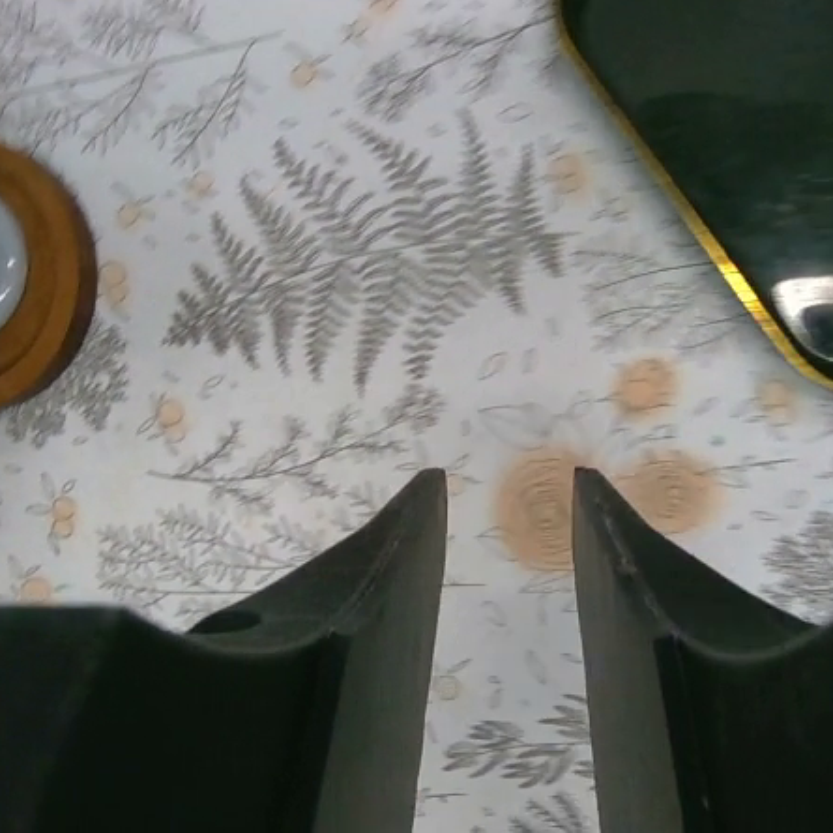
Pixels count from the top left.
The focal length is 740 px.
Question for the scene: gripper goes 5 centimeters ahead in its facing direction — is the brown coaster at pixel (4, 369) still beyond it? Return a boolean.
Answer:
true
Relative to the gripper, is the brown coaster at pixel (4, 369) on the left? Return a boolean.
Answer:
true
